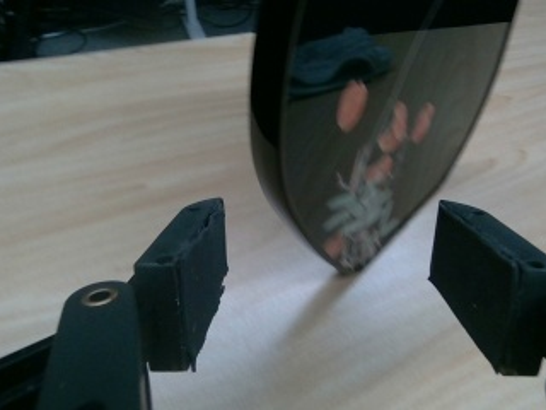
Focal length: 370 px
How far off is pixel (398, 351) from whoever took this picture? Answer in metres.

I'd estimate 0.184 m.

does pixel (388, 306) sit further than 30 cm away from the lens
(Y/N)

N

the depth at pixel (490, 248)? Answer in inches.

Close to 2.9 in.

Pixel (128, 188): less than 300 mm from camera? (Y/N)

Y

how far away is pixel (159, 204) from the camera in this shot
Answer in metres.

Depth: 0.238 m.

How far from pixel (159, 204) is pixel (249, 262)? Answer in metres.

About 0.071 m apart.

